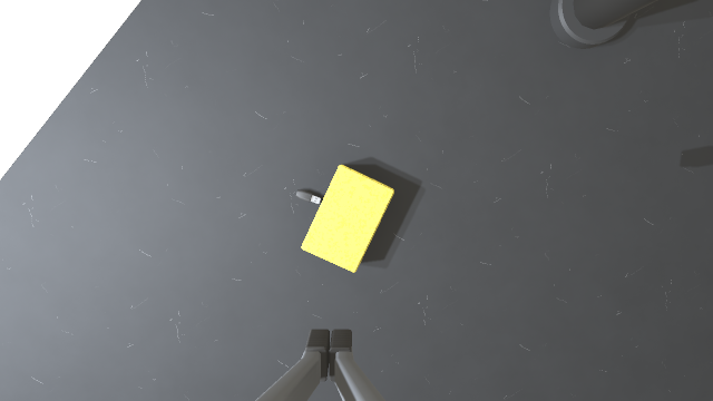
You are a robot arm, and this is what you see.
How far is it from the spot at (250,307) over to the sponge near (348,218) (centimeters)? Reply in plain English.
The estimated distance from the sponge near (348,218) to the spot at (250,307) is 18.8 centimetres.

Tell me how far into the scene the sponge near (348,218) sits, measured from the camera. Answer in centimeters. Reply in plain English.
The camera sees the sponge near (348,218) at a depth of 41.5 centimetres.

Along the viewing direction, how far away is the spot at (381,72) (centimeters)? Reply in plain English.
The range from the camera to the spot at (381,72) is 43.2 centimetres.

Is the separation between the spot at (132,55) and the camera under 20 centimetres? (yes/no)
no

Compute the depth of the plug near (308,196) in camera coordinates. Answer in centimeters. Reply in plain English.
The plug near (308,196) lies at roughly 43.7 centimetres from the camera.

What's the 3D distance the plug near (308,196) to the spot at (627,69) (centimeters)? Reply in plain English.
The spot at (627,69) lies at a distance from the plug near (308,196) of about 43.8 centimetres.

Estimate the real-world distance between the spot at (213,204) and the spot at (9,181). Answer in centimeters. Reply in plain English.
Measured in 3D, the distance from the spot at (213,204) to the spot at (9,181) is 25.8 centimetres.

